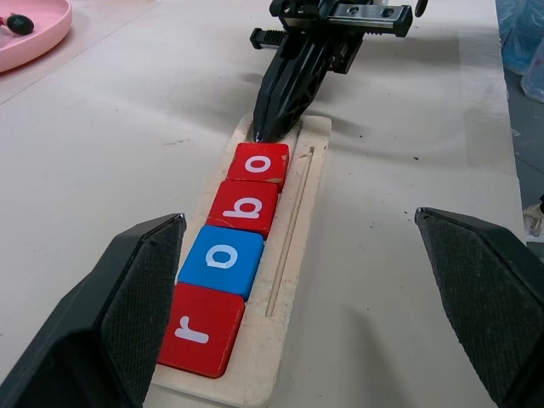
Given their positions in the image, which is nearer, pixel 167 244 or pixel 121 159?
pixel 167 244

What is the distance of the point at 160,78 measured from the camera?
0.913 ft

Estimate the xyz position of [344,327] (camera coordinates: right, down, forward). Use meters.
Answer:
(0.029, 0.050, 0.132)

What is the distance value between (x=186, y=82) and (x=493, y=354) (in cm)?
26.8

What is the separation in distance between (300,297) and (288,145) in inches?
3.84

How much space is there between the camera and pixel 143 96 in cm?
26.1

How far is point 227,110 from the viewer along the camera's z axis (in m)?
0.242

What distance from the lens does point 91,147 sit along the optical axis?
0.731ft

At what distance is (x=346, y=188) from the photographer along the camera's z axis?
7.18 inches

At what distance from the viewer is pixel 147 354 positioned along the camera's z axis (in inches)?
2.86

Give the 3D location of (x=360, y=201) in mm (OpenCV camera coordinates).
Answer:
(46, -1, 175)

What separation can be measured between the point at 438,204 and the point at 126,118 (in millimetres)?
213

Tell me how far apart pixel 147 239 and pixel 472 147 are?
197mm

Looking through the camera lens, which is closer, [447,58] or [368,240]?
[368,240]

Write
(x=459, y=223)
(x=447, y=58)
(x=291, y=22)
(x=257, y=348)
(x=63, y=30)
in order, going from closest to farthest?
1. (x=459, y=223)
2. (x=257, y=348)
3. (x=291, y=22)
4. (x=447, y=58)
5. (x=63, y=30)

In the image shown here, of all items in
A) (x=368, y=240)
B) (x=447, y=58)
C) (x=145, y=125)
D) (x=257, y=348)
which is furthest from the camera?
(x=447, y=58)

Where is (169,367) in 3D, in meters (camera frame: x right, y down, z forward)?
(-0.038, 0.062, 0.124)

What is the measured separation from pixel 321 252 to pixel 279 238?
0.068ft

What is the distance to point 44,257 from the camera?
0.169 m

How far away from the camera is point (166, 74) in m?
0.283

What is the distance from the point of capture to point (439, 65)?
0.266m
